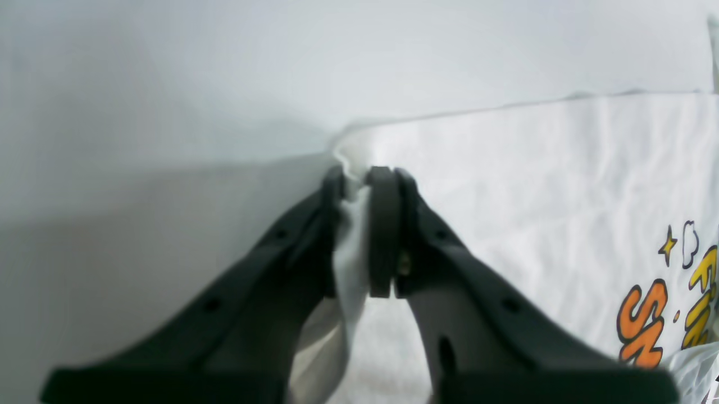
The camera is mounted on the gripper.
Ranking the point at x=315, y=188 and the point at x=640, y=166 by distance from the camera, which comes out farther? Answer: point at x=640, y=166
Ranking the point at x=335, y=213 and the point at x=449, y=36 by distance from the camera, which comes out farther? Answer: point at x=449, y=36
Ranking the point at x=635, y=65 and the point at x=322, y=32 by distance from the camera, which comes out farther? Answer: point at x=635, y=65
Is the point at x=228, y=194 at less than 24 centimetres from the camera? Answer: yes
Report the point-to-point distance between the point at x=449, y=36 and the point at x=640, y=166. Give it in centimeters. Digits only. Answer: 15.9
